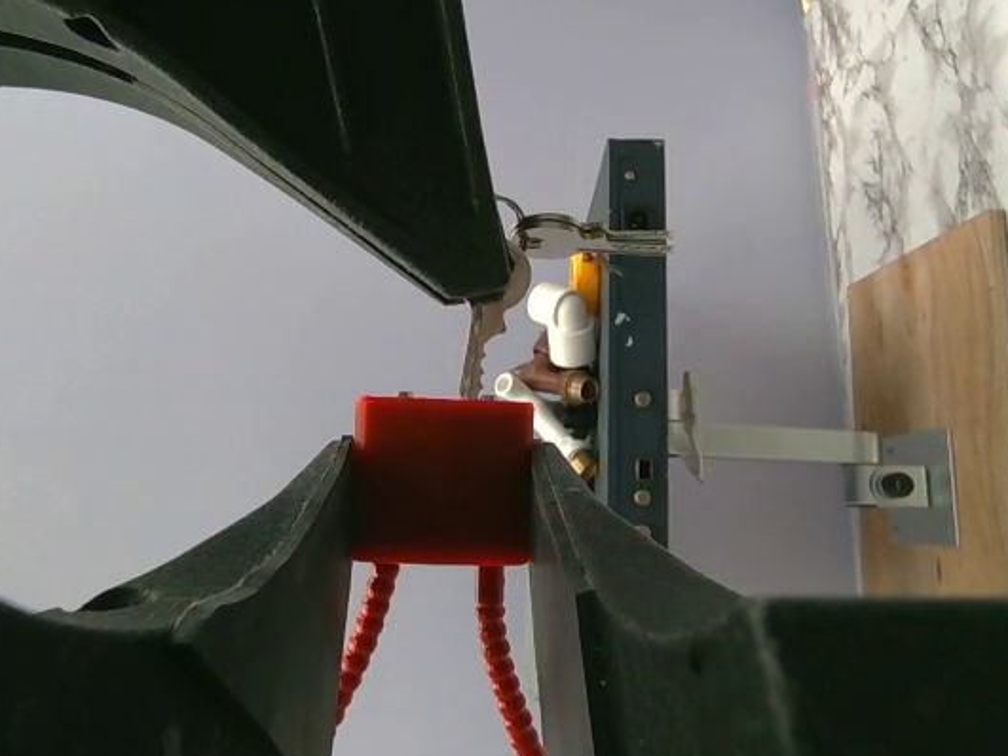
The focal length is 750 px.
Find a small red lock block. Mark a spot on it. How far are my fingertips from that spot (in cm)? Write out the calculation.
Where the fingertips would meet: at (445, 462), depth ≈ 14.9 cm
Small red lock block: at (441, 464), depth ≈ 13.5 cm
Ahead = object depth - fingertip depth = 13.5 - 14.9 = -1.4 cm
Right of the fingertips ≈ 0.0 cm
Down from the fingertips ≈ -0.1 cm
Straight-line distance = sqrt(ahead^2 + right^2 + down^2) = sqrt((-1.4)^2 + 0.0^2 + (-0.1)^2) = 1.4 cm
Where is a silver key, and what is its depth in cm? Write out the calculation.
Location: (486, 321)
Edges: (460, 386), (522, 252)
Apparent size = sqrt((522 - 460)^2 + (386 - 252)^2) = 148 px
Real size ≈ 2.9 cm
Depth = focal length * real size / apparent size = 750 * 2.9 / 148 = 14.7 cm
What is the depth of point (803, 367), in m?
0.856
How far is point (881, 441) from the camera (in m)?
0.722
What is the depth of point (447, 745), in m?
0.731
